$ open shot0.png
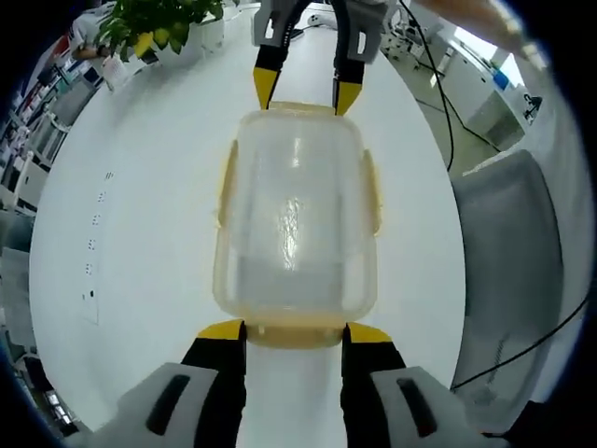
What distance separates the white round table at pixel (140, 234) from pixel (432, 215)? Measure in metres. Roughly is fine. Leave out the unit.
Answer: 0.40
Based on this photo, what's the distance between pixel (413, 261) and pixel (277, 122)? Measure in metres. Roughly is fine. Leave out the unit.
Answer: 0.23
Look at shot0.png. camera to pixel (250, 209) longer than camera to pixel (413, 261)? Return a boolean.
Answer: false
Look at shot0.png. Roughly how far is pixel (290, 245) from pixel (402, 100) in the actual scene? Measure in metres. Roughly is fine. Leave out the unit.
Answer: 0.38
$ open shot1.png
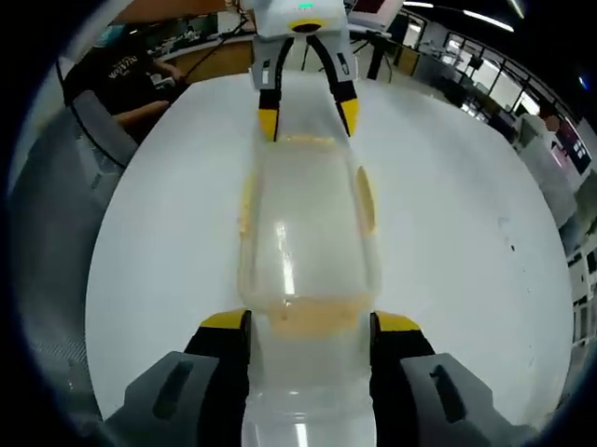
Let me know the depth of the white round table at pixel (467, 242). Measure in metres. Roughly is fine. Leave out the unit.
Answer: 0.18
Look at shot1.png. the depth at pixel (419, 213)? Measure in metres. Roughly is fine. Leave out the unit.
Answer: 0.19
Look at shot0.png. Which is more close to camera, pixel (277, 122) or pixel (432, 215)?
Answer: pixel (277, 122)
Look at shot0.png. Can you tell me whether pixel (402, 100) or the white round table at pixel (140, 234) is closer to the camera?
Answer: white round table at pixel (140, 234)
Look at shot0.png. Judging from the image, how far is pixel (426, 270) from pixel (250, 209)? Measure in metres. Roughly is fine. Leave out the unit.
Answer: 0.22
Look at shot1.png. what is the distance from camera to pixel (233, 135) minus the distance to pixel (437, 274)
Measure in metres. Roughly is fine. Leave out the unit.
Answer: 0.07
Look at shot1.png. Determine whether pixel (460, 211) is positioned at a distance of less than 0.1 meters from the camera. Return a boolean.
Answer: false
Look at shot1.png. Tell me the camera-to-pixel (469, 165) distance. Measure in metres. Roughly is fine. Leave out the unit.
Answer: 0.26
